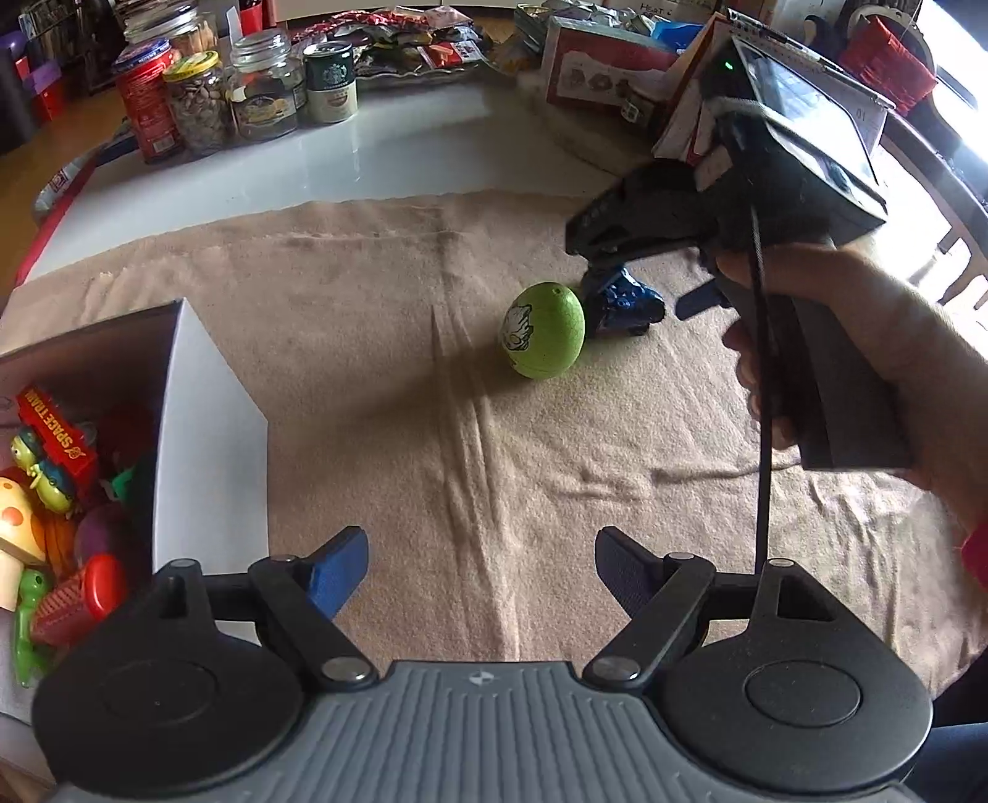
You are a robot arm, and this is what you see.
### Which side of the image, left or right, is farther from the box at x=159, y=358?
right

### Starting at the middle of the photo, does the path to the container at x=193, y=82 head towards or away from the left border?
towards

